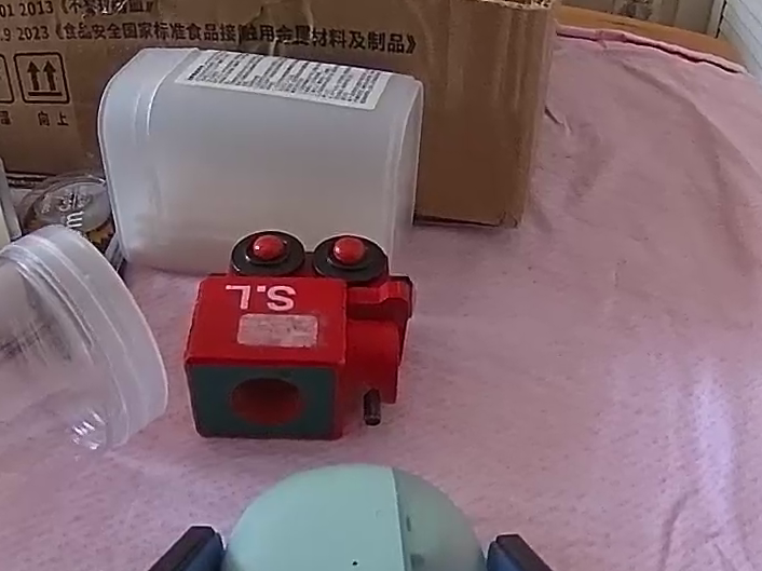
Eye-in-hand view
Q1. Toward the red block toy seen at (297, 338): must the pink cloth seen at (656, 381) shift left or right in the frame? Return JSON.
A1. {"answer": "left"}

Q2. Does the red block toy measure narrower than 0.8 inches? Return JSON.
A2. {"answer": false}

